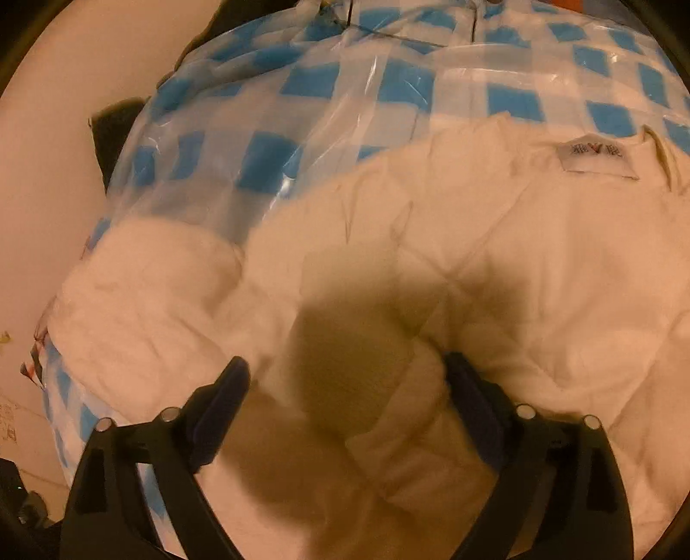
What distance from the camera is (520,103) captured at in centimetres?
17.0

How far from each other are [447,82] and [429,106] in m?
0.047

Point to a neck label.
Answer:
[597,157]

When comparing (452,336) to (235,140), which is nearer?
(452,336)

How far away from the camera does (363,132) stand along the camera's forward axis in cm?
22.8

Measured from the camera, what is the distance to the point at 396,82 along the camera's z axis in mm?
224

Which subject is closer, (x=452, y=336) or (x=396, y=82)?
(x=452, y=336)

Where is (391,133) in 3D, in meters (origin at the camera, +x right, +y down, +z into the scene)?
(0.045, -0.149, 0.223)

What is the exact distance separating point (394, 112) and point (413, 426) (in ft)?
0.893

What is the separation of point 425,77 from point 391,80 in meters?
0.040

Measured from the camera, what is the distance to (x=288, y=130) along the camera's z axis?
238 mm

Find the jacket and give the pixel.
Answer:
[357,344]

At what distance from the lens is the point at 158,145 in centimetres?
26.7

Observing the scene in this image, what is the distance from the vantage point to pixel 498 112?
0.178m

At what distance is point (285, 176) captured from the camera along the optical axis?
24.0cm

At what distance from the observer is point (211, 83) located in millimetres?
248

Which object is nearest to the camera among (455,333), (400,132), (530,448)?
(530,448)

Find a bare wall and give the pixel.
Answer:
(43, 172)

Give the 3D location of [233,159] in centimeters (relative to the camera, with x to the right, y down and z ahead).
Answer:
(-11.3, -13.1, 23.0)

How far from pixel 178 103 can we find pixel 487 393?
44.9cm
